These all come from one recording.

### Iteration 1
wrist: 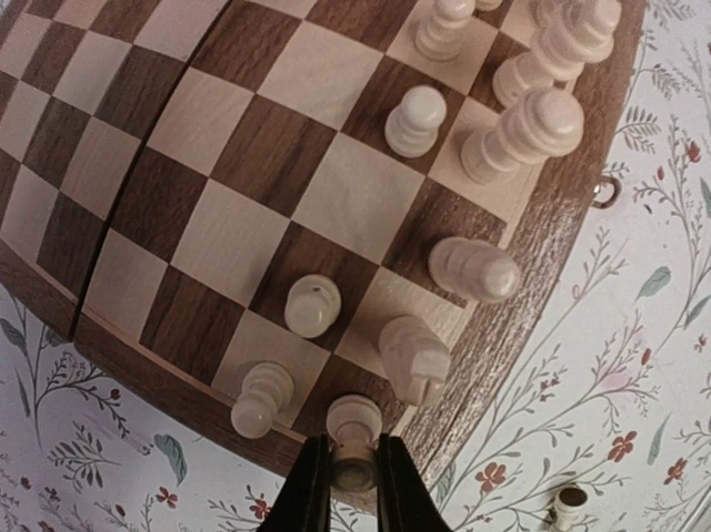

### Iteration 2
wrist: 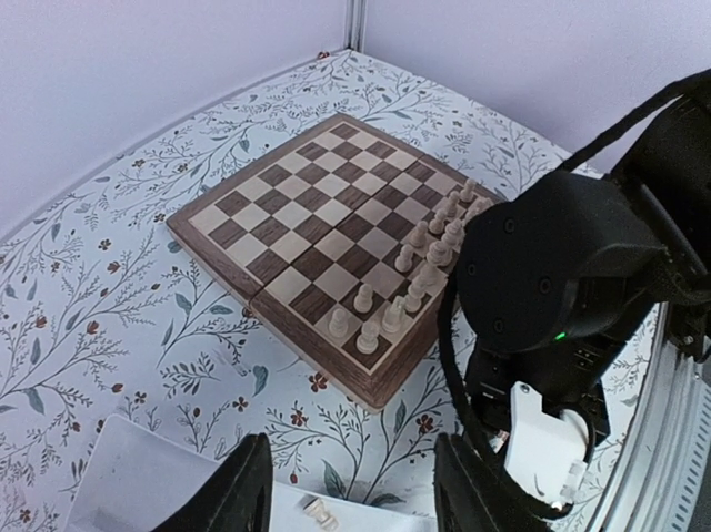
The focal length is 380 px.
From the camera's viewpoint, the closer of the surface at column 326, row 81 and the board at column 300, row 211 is the board at column 300, row 211.
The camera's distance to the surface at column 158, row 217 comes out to 40 centimeters.
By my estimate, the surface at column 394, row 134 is 52 centimeters from the camera.
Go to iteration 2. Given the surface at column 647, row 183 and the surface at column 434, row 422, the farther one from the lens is the surface at column 434, row 422.
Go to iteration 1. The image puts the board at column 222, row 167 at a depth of 11 centimeters.
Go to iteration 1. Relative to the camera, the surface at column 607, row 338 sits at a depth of 14 centimeters.
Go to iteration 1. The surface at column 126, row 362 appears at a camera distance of 11 centimeters.
